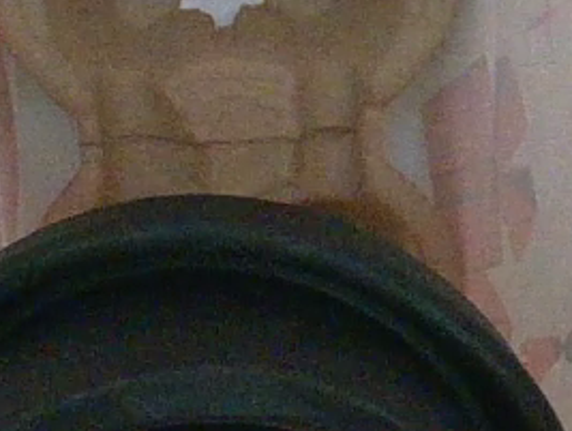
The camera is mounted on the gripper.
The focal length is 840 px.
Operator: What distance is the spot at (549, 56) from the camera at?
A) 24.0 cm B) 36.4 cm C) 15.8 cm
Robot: C)
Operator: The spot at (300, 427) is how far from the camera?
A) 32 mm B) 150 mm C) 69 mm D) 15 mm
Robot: C)
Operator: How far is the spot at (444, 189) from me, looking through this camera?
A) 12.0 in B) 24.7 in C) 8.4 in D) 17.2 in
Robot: C)
